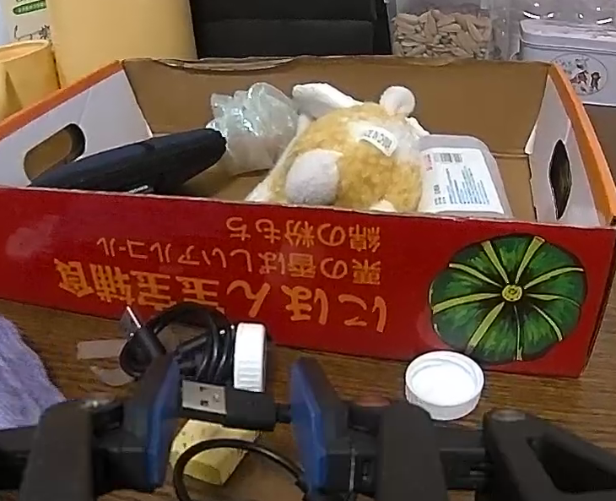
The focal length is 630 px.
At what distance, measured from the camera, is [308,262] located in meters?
0.24

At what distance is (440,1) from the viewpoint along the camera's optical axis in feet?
1.74

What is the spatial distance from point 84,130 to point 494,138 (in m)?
0.29

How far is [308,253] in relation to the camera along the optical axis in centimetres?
23.5

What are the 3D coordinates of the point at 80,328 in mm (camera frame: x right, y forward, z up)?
(-107, 283, -38)

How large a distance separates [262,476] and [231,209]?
0.10 meters

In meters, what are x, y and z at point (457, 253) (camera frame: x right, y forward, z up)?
(0.053, 0.219, -0.001)

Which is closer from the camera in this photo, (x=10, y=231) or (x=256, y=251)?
(x=256, y=251)

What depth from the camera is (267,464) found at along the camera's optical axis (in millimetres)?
214

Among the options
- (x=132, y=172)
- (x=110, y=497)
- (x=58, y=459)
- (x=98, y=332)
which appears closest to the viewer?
(x=58, y=459)

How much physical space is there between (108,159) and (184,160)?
51 mm

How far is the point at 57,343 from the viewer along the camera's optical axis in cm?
27.5

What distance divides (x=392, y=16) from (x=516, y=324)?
416mm

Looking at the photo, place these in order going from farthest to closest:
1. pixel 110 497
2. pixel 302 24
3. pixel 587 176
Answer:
pixel 302 24
pixel 587 176
pixel 110 497

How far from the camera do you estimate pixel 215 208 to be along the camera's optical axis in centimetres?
23.4

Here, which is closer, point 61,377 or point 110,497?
point 110,497

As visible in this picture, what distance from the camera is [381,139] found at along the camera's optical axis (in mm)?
226

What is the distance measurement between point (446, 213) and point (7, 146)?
263 millimetres

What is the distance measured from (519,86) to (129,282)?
0.28 metres

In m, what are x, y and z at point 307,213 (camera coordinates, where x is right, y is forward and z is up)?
(0.000, 0.225, 0.013)

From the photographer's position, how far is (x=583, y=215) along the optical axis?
248 mm

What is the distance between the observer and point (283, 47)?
2.032ft
